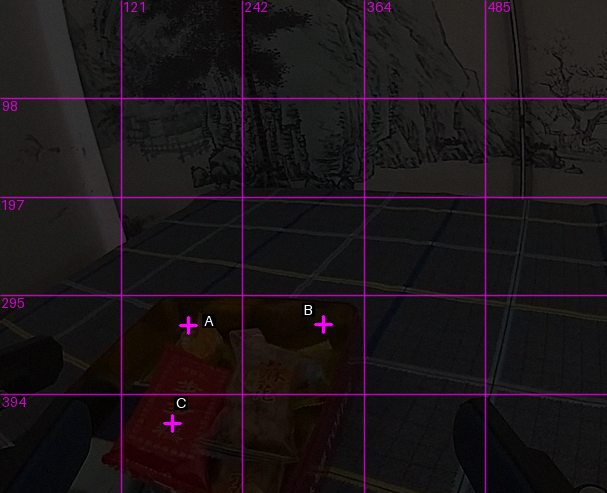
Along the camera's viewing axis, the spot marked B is 350mm out.
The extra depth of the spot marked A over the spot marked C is 144mm.
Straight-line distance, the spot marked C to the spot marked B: 145mm.
